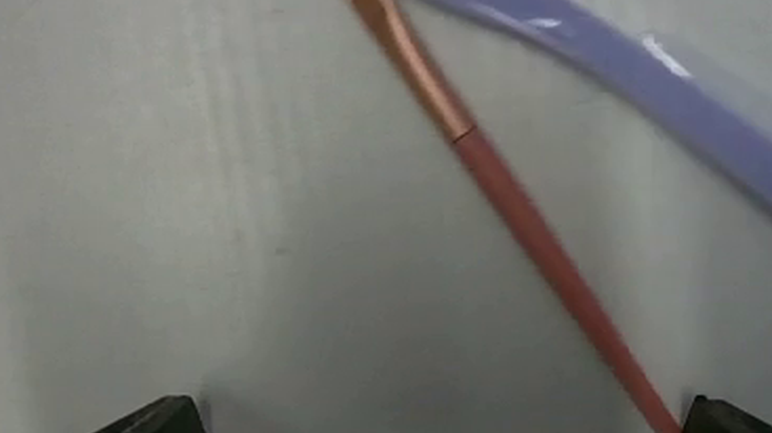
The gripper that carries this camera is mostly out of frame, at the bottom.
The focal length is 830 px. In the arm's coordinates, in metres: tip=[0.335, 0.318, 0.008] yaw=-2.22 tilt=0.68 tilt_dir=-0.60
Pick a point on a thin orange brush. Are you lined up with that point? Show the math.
Thin orange brush: pixel (526, 223)
Spot straight below the gripper: (437, 413)
Offset right in the image ≈ 0.015 m
Offset up in the image ≈ 0.034 m
Image right, in the arm's axes = (cos(yaw), sin(yaw)) = (cos(-2.22), sin(-2.22)) = (-0.605, -0.797)
Image up, in the arm's axes = (-sin(yaw), cos(yaw)) = (0.797, -0.605)
Move = offset right × image right + offset up × image up = 0.015 × (-0.605, -0.797) + 0.034 × (0.797, -0.605) = (0.018, -0.033) m
Goal = tip + move = (0.335, 0.318) + (0.018, -0.033) = (0.353, 0.285) m
Length of the move = √(0.018² + (-0.033)²) = 0.038 m
Lined up (within 0.02 m)? 0.038 ≥ 0.02, so no
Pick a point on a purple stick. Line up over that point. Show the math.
Purple stick: pixel (676, 83)
Spot straight below the gripper: (437, 413)
Offset right in the image ≈ 0.039 m
Offset up in the image ≈ 0.057 m
Image right, in the arm's axes = (cos(yaw), sin(yaw)) = (cos(-2.22), sin(-2.22)) = (-0.605, -0.797)
Image up, in the arm's axes = (-sin(yaw), cos(yaw)) = (0.797, -0.605)
Move = offset right × image right + offset up × image up = 0.039 × (-0.605, -0.797) + 0.057 × (0.797, -0.605) = (0.022, -0.066) m
Goal = tip + move = (0.335, 0.318) + (0.022, -0.066) = (0.357, 0.252) m
Length of the move = √(0.022² + (-0.066)²) = 0.070 m
Lined up before the move (within 0.02 m)? 0.070 ≥ 0.02, so no
